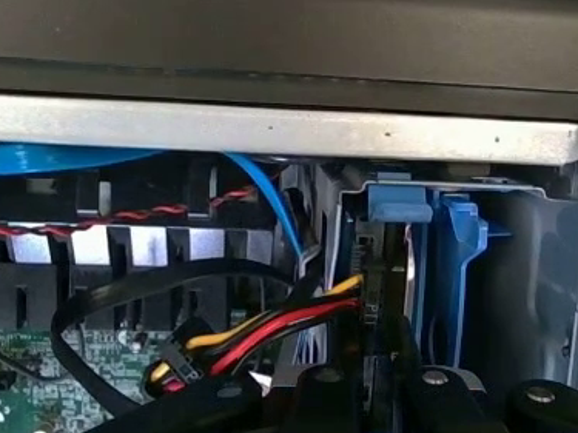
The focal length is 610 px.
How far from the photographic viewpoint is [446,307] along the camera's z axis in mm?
205

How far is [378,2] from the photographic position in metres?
0.139

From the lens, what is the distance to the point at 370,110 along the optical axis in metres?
0.144

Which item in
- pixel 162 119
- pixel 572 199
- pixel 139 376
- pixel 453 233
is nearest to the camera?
pixel 162 119

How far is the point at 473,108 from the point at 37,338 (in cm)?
25.1

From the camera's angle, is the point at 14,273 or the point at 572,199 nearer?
the point at 572,199

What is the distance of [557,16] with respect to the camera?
142mm

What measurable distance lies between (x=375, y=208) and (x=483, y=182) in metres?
0.033

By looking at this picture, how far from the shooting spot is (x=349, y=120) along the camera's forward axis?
5.66 inches

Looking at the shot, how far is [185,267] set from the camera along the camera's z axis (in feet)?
0.732

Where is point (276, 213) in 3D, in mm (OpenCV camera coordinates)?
(-4, -1, 210)

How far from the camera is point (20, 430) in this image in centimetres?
31.9

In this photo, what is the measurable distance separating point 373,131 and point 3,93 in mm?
86

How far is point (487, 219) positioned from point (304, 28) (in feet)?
0.345

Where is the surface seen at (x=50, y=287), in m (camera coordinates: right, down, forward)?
(-0.086, 0.025, 0.226)

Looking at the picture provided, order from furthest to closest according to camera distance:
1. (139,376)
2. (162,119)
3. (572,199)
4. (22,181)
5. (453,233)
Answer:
1. (139,376)
2. (22,181)
3. (453,233)
4. (572,199)
5. (162,119)

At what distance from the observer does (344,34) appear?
0.455ft

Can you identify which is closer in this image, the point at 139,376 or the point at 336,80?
the point at 336,80

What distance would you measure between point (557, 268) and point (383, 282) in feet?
0.193

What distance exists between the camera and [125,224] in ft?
0.697

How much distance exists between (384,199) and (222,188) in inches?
2.72

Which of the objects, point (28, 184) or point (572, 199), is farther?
point (28, 184)

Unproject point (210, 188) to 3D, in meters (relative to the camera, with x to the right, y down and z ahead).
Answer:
(-0.026, -0.010, 0.209)
